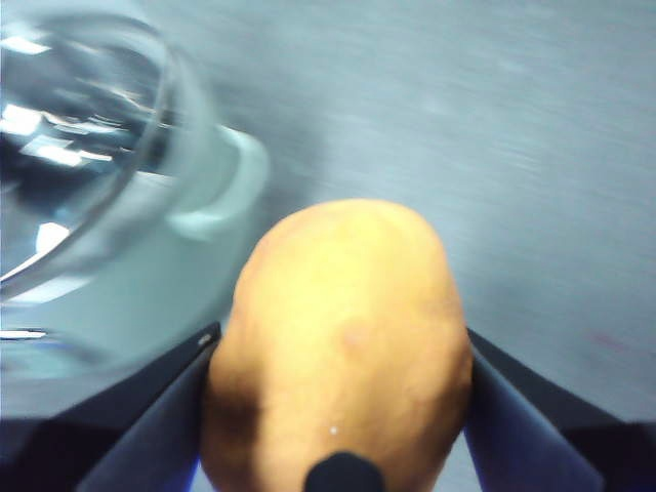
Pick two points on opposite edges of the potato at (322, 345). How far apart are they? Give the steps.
True size ≈ 5.5 cm
Opposite edges: (218, 345), (469, 345)
Apparent size = 469 - 218 = 251 px
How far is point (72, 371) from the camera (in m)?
0.303
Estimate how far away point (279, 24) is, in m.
0.524
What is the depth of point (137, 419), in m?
0.082
